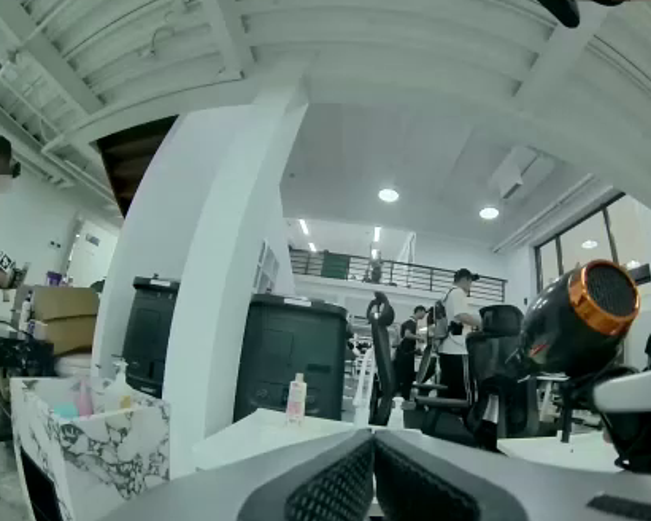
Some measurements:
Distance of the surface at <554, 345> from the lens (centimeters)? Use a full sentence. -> The surface at <554, 345> sits 13.3 centimeters from the camera.
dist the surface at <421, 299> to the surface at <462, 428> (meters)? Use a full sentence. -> Measured in 3D, the distance from the surface at <421, 299> to the surface at <462, 428> is 5.885 meters.
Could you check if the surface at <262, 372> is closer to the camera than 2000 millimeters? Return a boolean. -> True
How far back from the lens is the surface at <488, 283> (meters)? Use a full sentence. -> From the lens, the surface at <488, 283> is about 6.337 meters away.
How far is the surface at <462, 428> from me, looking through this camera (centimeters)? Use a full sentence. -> In this image, the depth of the surface at <462, 428> is roughly 97.2 centimeters.
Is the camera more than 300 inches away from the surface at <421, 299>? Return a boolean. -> False
